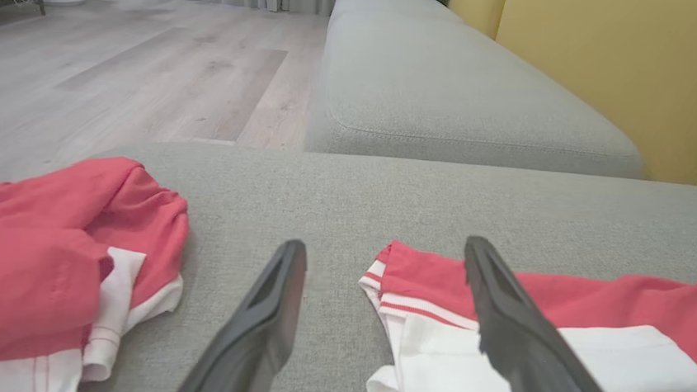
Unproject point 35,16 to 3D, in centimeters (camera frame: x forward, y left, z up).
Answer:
(248.9, 184.0, 105.3)

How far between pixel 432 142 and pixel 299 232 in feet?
1.179

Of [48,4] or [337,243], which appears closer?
[337,243]

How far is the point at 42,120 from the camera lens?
4.287 feet

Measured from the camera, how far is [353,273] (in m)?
0.262

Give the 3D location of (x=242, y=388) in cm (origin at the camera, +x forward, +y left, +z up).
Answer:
(6.7, 1.8, -3.2)

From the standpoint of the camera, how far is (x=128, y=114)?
1.402 meters

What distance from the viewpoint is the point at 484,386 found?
0.171 m

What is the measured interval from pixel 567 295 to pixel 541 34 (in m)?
1.154

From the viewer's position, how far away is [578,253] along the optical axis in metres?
0.291

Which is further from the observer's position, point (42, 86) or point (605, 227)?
point (42, 86)

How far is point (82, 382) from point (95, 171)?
13.8cm

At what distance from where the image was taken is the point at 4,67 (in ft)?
5.528

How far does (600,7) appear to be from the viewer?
880 millimetres

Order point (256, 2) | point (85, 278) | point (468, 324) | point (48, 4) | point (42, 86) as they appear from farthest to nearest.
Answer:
point (256, 2)
point (48, 4)
point (42, 86)
point (468, 324)
point (85, 278)

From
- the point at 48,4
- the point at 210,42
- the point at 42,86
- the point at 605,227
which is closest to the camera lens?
the point at 605,227

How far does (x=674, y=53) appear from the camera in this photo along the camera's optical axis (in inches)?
25.51

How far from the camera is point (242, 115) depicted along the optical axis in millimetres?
1489

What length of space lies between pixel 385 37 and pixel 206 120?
697 millimetres

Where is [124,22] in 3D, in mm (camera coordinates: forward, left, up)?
(2567, 1351, 1050)

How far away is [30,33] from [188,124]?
4.916 ft

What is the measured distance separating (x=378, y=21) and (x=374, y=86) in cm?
64.3

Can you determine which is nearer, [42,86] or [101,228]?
[101,228]
